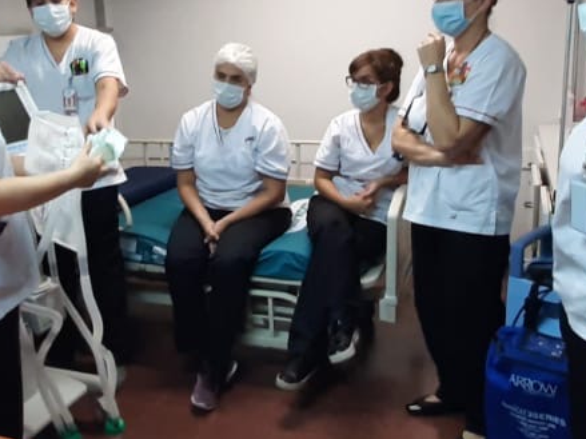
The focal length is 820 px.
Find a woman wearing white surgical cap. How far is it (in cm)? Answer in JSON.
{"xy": [222, 216], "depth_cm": 285.3}
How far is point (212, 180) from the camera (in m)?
2.887
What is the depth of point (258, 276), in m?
2.637
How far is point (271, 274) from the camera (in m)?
2.627
